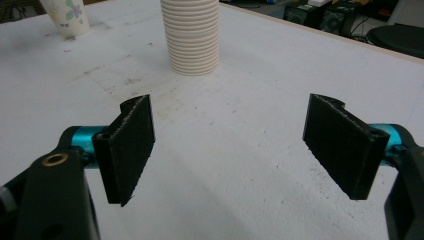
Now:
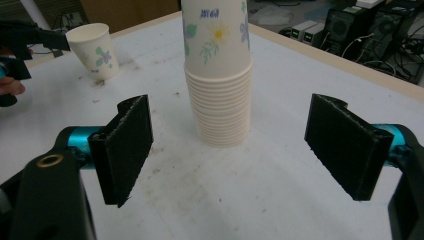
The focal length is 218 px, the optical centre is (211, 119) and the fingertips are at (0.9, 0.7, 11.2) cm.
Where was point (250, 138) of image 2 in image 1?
[221, 69]
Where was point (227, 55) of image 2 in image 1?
out of view
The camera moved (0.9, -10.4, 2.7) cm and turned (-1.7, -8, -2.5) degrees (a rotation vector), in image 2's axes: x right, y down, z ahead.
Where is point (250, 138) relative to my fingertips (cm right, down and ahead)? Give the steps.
In image 1: (221, 69)
Lens distortion: small
Without the rotation = (221, 69) rotated by (1.7, 8, 2.5) degrees = (254, 62)
Shift in y = 62 − 138 = -76 px
Pixels from centre = 62 − 119 = -57 px
Depth = (focal length × move down − pixels from centre × move ahead) / shift = (218 × (-10.4) − (-57) × 2.7) / (-76) = (-2267.2 − (-153.9)) / (-76) = -2113.3 / (-76) = 27.8 cm
Right of the camera = (x − centre x) × depth / focal length = (250 − 211) × 27.8 / 218 = 5.0 cm
Down from the camera = (y − centre y) × depth / focal length = (138 − 119) × 27.8 / 218 = 2.4 cm
From the fingertips = (right, down, depth) − fingertips = (5.0, 2.4, 27.8) − (0.9, 0.7, 11.2) = (4.1, 1.7, 16.6) cm
Between the fingers? no
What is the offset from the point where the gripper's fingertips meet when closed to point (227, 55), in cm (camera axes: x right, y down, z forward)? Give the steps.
In image 1: out of view, so can't triangulate
Estimated depth ≈ 19.2 cm
Right of the camera = (x − centre x) × depth / focal length = (227 − 211) × 19.2 / 218 = 1.4 cm
Down from the camera = (y − centre y) × depth / focal length = (55 − 119) × 19.2 / 218 = -5.6 cm
From the fingertips = (right, down, depth) − fingertips = (1.4, -5.6, 19.2) − (0.9, 0.7, 11.2) = (0.5, -6.3, 8.0) cm
Between the fingers? no
